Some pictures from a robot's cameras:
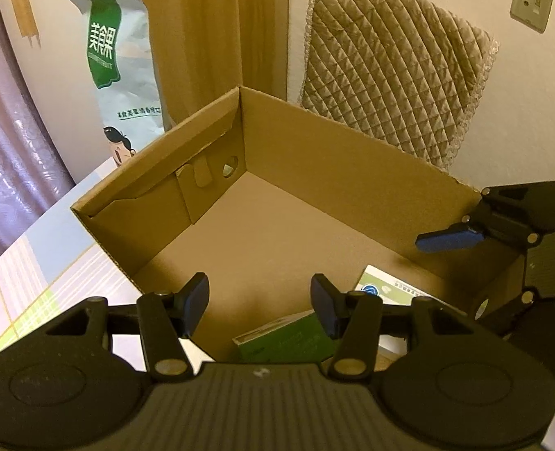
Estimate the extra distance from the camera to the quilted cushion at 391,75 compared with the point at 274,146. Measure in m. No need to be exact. Approximately 0.23 meters.
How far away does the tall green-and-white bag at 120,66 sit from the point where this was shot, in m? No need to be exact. Approximately 0.21 meters.
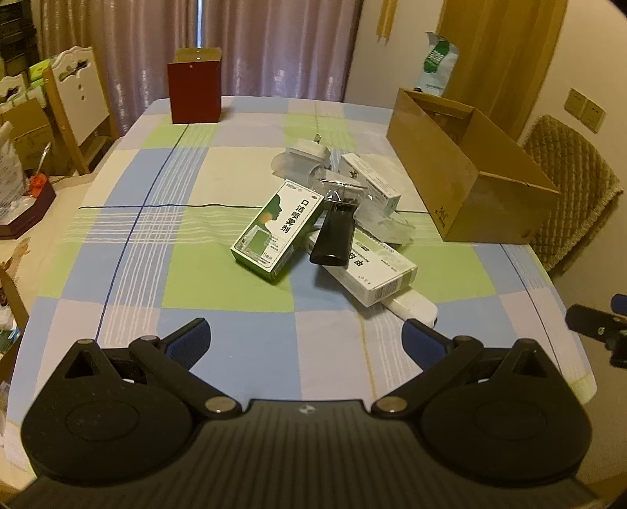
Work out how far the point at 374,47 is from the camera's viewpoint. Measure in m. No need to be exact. Approximately 1.02 meters.
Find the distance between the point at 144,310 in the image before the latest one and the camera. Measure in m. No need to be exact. Approximately 0.09 meters.
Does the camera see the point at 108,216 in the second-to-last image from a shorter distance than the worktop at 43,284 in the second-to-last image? Yes.
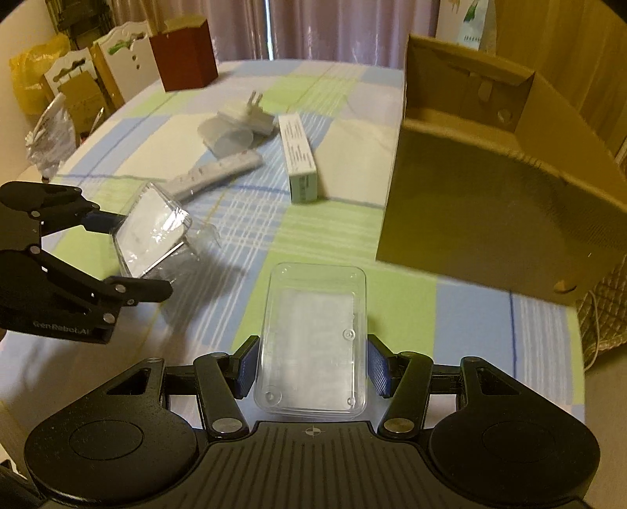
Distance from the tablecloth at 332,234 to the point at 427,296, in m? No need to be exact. Approximately 0.10 meters.
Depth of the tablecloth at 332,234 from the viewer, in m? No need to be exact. Approximately 0.26 meters.
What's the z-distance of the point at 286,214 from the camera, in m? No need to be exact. Approximately 0.28 meters.
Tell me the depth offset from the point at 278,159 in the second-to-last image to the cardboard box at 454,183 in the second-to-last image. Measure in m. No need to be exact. Approximately -0.08 meters.
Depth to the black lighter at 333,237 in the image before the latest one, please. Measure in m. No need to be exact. Approximately 0.33 meters.
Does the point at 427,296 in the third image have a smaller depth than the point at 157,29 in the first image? Yes.
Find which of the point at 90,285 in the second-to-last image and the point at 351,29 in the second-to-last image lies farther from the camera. The point at 351,29 in the second-to-last image.
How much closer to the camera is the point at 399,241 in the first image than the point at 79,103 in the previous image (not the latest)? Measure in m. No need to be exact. 0.46 meters.
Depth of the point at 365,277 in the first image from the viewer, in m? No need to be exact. Approximately 0.29 meters.
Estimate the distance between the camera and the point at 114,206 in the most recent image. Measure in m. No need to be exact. Approximately 0.30 meters.
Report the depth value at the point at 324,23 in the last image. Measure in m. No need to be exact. Approximately 1.04 meters.
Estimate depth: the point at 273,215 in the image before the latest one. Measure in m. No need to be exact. Approximately 0.33 meters.
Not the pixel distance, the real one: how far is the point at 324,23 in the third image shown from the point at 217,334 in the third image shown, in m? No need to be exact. Approximately 1.51 meters.
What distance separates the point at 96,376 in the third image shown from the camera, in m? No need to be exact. Approximately 0.19 meters.
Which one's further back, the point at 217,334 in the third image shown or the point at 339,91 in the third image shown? The point at 339,91 in the third image shown.
